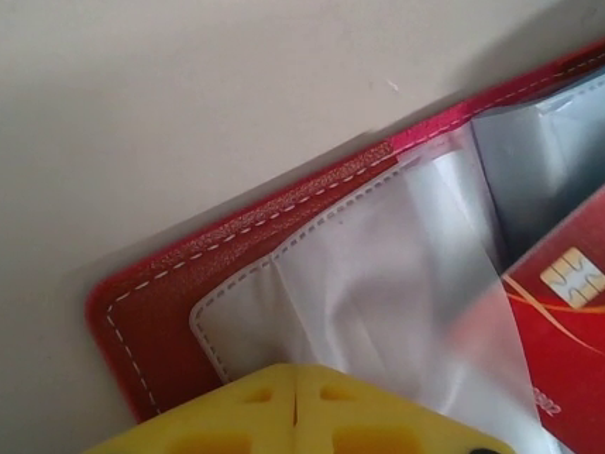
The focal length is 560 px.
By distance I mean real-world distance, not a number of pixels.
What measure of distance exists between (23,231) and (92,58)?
0.088ft

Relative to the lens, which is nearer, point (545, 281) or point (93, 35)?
point (93, 35)

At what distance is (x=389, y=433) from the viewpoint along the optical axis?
0.073 m

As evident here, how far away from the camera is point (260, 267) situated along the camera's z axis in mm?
89

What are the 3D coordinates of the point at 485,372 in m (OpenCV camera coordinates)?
(0.035, 0.028, 0.109)

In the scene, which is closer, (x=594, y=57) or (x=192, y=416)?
(x=192, y=416)

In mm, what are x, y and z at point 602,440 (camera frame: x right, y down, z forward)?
(59, 42, 113)

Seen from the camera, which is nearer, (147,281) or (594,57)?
(147,281)

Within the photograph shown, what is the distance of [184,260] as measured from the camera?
85 mm

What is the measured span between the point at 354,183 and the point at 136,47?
0.042m

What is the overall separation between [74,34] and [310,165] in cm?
4.3

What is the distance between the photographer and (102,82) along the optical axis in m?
0.079

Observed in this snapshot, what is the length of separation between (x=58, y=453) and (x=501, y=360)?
79mm

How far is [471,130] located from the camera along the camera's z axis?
106 mm

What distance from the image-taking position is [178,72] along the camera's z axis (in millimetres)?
84

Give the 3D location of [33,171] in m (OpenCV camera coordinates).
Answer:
(-0.038, -0.008, 0.077)

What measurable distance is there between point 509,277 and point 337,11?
0.057 meters

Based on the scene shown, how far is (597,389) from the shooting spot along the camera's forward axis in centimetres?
11.0

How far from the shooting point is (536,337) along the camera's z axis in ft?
0.350

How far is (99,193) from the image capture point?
8.1cm
